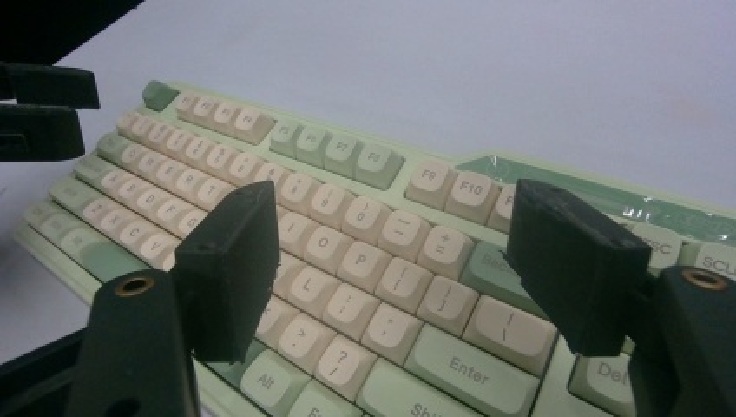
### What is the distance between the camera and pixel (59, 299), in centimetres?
21.6

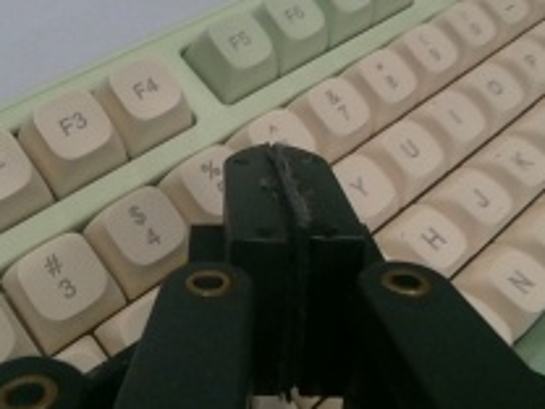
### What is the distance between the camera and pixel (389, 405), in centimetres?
7.1

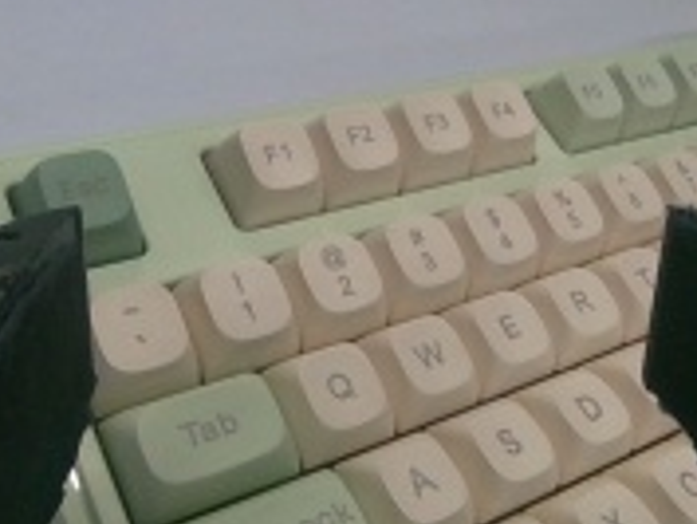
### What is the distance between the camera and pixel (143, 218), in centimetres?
15.2

